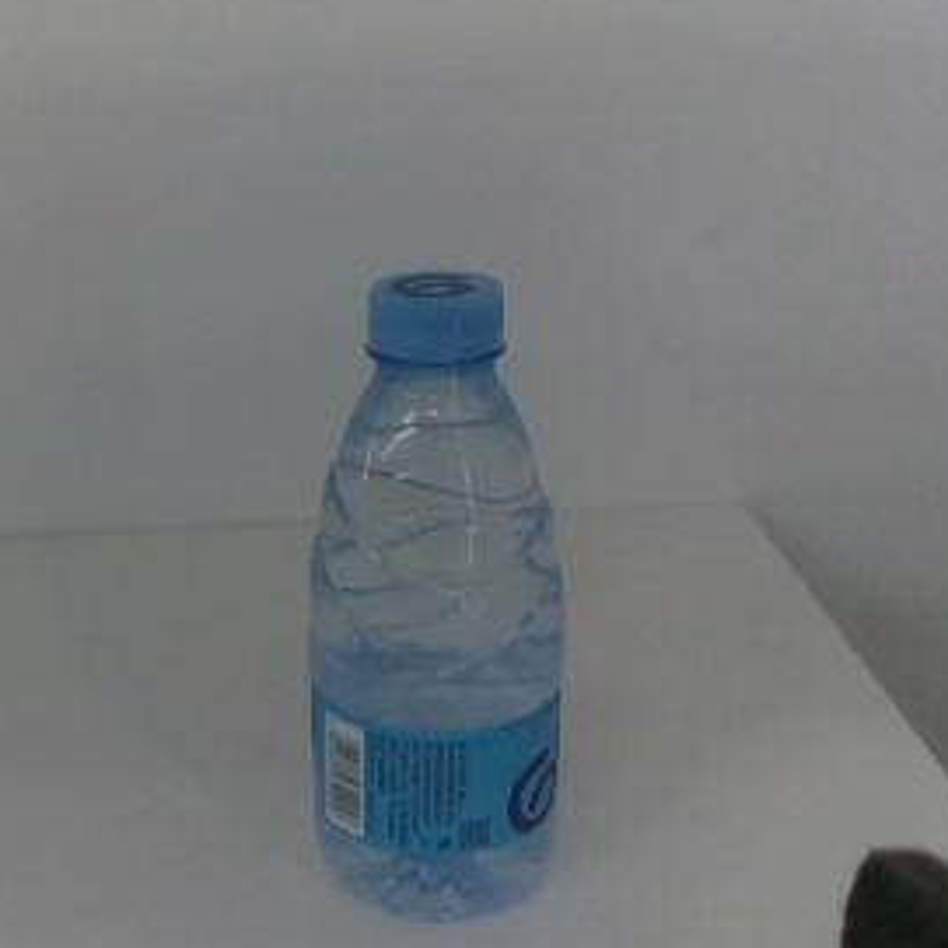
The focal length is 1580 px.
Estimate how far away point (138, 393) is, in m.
0.633
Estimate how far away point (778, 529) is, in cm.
66.8
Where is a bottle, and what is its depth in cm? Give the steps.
Location: (435, 582)
Edges: (313, 596), (561, 596)
Apparent span = 561 - 313 = 248 px
Real span ≈ 6.4 cm
Distance = focal length · real span / apparent span = 1580 · 6.4 / 248 = 40.8 cm
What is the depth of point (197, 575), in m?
0.623
